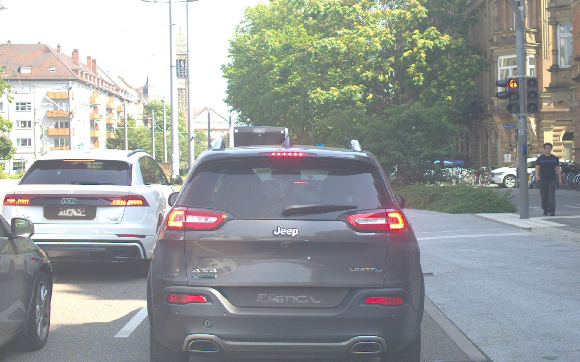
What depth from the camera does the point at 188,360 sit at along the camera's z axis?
6.85m

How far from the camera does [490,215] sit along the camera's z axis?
993 inches

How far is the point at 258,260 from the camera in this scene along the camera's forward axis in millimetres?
6245

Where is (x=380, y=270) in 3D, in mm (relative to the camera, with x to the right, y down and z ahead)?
(563, 566, 6325)

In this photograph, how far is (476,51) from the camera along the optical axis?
247 ft

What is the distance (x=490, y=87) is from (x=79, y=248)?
6046cm

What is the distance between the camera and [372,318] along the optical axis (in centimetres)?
631

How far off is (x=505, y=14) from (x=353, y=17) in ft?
30.0

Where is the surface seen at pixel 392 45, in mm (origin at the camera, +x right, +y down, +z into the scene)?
(6250, -7841, 61692)

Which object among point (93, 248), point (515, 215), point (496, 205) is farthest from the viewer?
point (496, 205)

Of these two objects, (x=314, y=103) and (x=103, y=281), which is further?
(x=314, y=103)

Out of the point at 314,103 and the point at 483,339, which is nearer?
the point at 483,339

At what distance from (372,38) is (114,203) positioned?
50.2 meters

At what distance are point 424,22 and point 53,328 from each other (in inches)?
2131

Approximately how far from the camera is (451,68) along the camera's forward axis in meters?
64.2

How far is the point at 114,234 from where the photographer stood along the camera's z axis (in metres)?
12.5

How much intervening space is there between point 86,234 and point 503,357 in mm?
5988

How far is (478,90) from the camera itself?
7418 cm

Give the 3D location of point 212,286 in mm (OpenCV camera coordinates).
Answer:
(-462, 664, 6326)

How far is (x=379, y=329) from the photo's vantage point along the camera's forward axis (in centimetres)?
628

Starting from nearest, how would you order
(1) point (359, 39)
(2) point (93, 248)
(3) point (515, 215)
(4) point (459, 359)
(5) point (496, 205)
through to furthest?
(4) point (459, 359), (2) point (93, 248), (3) point (515, 215), (5) point (496, 205), (1) point (359, 39)

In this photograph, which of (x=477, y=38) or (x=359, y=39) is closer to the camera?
(x=359, y=39)

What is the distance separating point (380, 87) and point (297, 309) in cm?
5720
